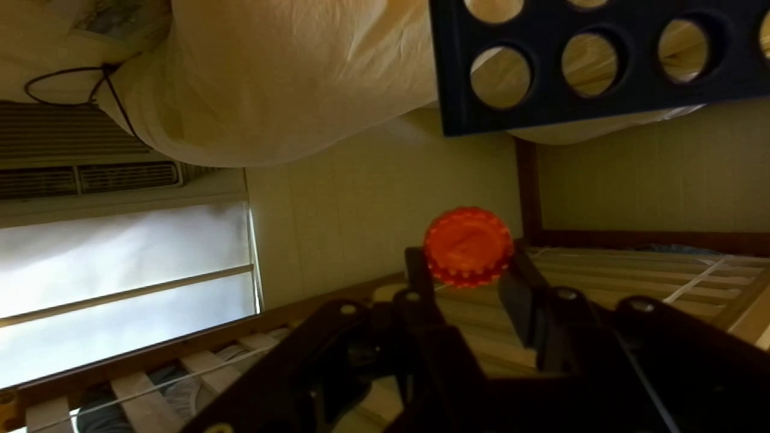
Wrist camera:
Q1. How wide is the orange chip, so I know how far to open the claw?
A1. Roughly 3.3 centimetres

Q2. What's the depth of the orange chip in this frame?
A2. Roughly 16.1 centimetres

